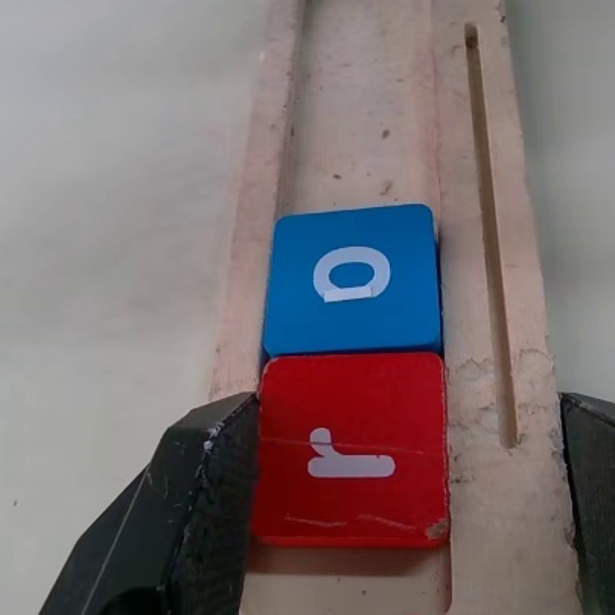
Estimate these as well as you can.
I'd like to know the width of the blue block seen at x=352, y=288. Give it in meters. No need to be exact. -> Approximately 0.03 m.
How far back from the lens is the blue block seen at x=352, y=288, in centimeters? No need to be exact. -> I'd estimate 11 cm.
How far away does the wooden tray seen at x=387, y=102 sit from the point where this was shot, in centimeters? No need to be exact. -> The wooden tray seen at x=387, y=102 sits about 13 cm away.
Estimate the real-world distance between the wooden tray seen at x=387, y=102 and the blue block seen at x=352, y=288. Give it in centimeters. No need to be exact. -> Approximately 5 cm.
